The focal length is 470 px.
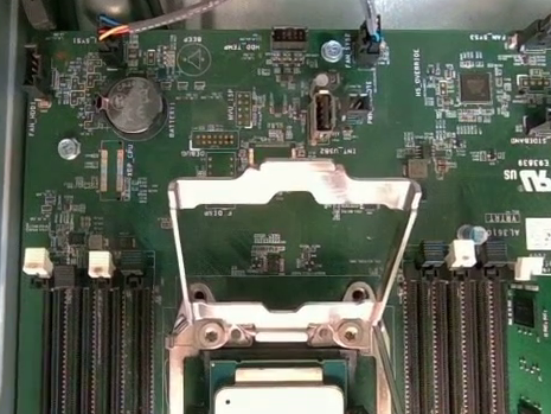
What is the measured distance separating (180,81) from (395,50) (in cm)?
7.8

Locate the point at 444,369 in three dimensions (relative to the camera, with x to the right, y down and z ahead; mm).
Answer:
(57, 55, 158)

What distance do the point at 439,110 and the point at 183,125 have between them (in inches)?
3.61

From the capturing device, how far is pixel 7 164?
15.5 centimetres

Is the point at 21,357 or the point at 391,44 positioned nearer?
the point at 21,357

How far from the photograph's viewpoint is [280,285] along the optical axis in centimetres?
16.2

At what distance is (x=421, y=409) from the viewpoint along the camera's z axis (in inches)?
6.20

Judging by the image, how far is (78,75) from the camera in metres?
0.166

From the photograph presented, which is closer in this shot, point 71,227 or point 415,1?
point 71,227

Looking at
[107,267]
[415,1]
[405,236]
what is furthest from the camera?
[415,1]

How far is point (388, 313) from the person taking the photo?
162 millimetres

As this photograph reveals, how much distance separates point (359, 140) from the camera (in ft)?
0.555

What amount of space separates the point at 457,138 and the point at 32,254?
0.149 meters

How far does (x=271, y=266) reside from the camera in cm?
16.2

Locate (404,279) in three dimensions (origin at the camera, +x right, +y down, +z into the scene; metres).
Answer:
(0.044, 0.025, 0.163)

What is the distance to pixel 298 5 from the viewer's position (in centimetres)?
18.9

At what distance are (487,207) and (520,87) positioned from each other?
4.6 cm

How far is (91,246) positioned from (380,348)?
10.4 cm

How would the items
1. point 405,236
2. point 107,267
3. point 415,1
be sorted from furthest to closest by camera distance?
1. point 415,1
2. point 405,236
3. point 107,267

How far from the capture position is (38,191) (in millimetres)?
161

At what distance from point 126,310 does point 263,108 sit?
8.5 centimetres

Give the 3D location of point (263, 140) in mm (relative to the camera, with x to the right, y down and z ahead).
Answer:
(-4, -23, 167)

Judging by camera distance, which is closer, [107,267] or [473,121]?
[107,267]
